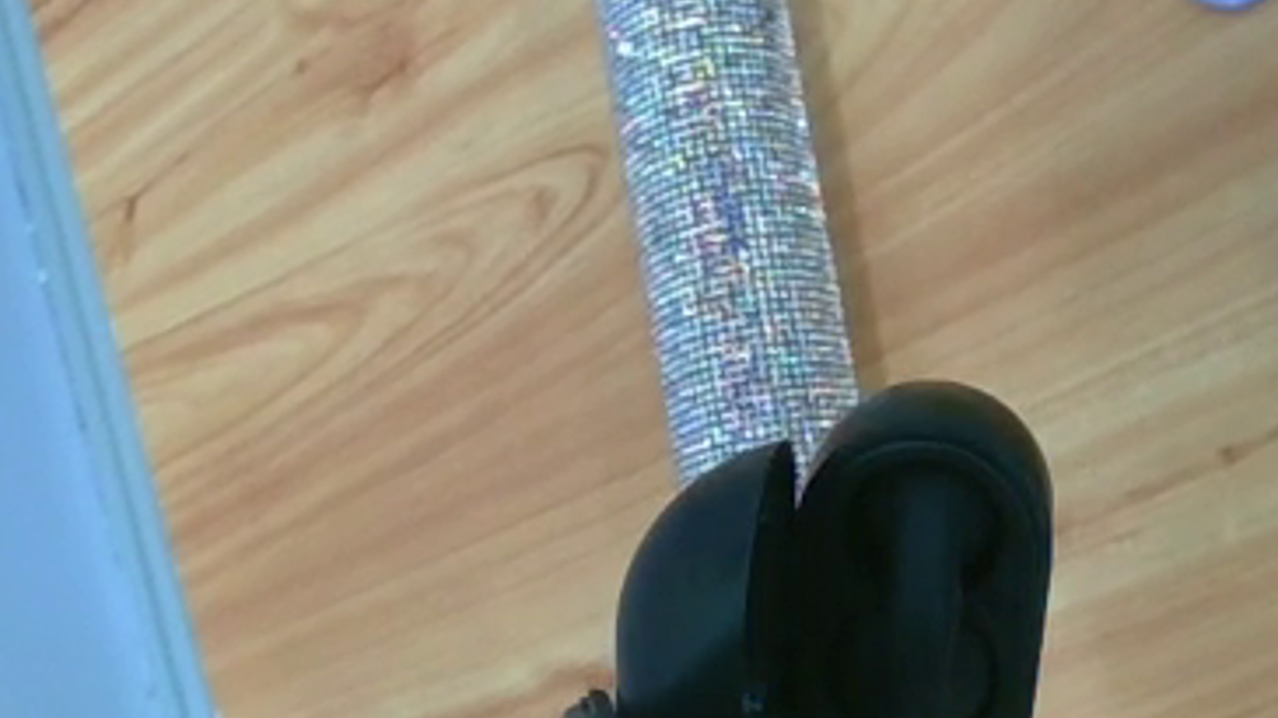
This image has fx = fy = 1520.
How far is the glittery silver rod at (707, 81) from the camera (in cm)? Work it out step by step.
Actual size ≈ 3.8 cm
Edge pixels: (615, 98), (798, 66)
Size in pixels = sqrt((798 - 615)^2 + (98 - 66)^2) = 186 px
Distance from the camera = focal length * actual size / size in pixels = 1520 * 3.8 / 186 = 31.1 cm
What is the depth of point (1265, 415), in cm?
29.0
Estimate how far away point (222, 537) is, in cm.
40.3
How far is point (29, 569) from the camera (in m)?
0.446
